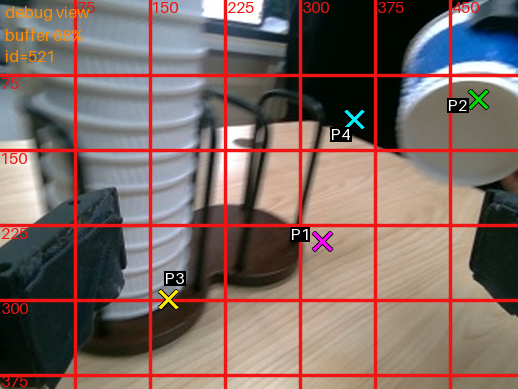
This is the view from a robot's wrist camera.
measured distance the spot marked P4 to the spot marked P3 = 1430 mm
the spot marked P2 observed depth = 144 mm
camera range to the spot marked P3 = 221 mm
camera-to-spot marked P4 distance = 1515 mm
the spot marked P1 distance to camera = 339 mm
